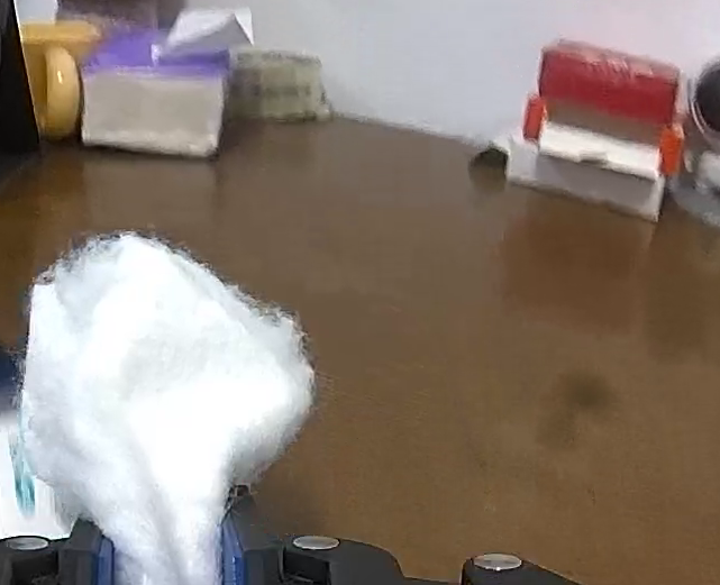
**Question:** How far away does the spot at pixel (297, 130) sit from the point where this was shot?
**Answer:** 68 cm.

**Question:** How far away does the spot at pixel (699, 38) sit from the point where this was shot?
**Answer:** 64 cm.

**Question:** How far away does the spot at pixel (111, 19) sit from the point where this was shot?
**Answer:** 73 cm.

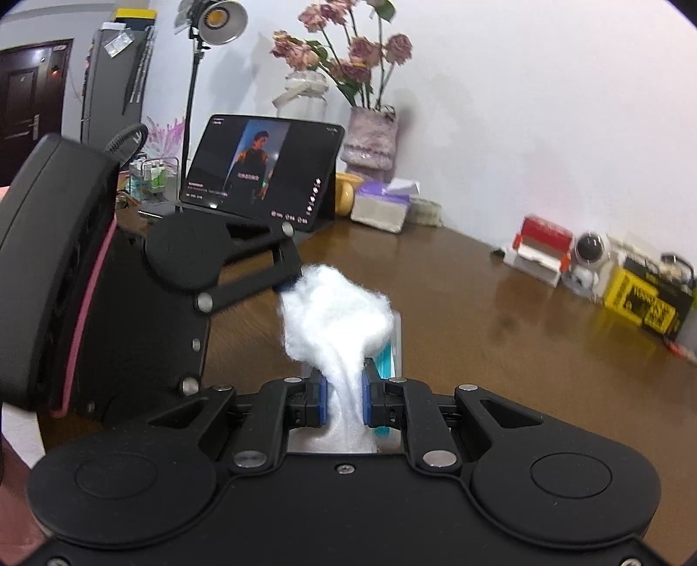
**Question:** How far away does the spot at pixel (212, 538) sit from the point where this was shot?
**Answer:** 3 cm.

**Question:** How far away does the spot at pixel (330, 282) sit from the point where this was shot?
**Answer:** 16 cm.

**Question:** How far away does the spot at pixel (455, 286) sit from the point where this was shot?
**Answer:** 44 cm.

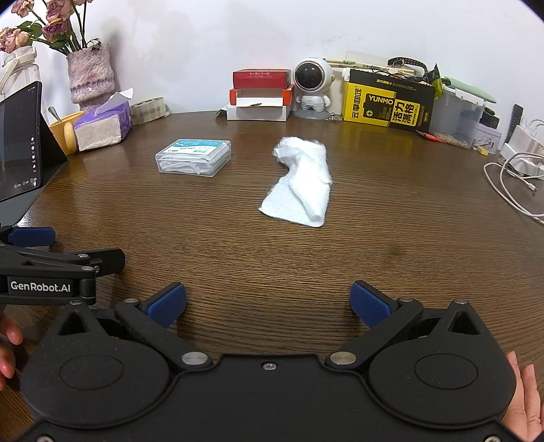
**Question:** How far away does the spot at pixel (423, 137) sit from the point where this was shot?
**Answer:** 44 cm.

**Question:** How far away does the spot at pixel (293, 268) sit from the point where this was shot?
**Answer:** 18 cm.

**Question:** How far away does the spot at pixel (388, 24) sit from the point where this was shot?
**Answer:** 38 cm.

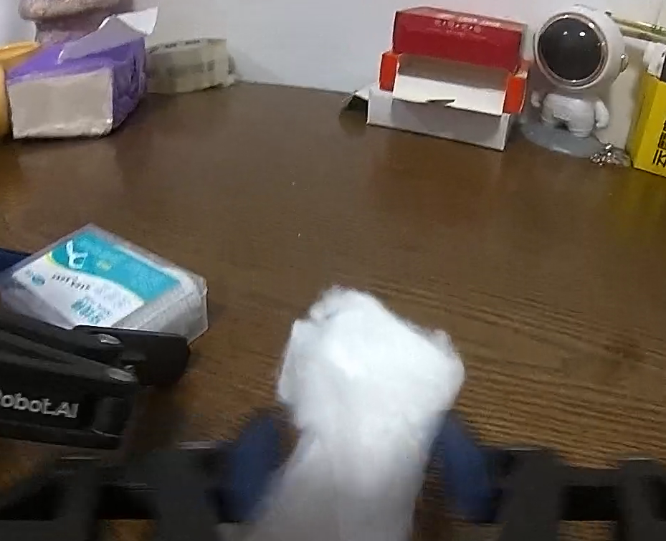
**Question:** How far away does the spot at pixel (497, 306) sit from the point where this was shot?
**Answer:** 24 cm.

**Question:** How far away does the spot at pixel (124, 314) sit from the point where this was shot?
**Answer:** 18 cm.

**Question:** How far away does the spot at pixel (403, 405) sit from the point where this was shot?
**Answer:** 14 cm.

